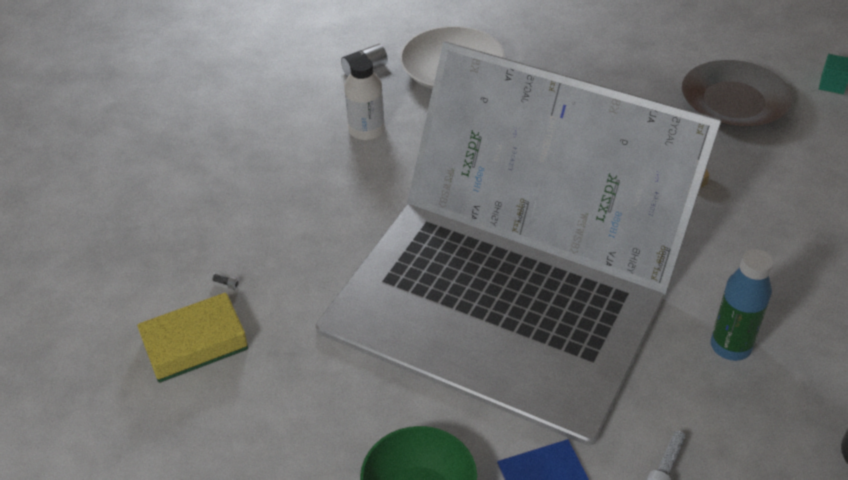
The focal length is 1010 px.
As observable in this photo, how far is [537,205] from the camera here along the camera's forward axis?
1204 millimetres

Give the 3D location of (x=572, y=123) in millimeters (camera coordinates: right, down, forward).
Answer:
(171, -134, 1166)

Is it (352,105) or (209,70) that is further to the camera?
(209,70)

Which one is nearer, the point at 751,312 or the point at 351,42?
the point at 751,312

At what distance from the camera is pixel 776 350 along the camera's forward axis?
1116 mm

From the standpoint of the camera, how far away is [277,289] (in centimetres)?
119.6

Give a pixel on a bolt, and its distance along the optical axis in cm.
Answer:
(227, 281), 119.2 cm

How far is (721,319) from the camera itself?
3.552 ft

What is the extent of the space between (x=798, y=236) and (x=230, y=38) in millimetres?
876

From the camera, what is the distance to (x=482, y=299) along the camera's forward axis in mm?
1161

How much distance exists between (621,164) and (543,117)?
0.106m

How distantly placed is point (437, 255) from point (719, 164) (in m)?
0.408

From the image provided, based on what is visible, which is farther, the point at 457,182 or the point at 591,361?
the point at 457,182

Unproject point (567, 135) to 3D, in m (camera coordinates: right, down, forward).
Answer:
(0.166, -0.121, 1.171)

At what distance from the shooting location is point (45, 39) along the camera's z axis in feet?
5.147

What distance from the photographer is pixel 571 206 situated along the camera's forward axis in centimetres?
118.7

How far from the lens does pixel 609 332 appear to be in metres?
1.124

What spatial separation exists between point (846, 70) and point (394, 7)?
0.678m

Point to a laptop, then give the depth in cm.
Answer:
[529, 241], 121.8 cm
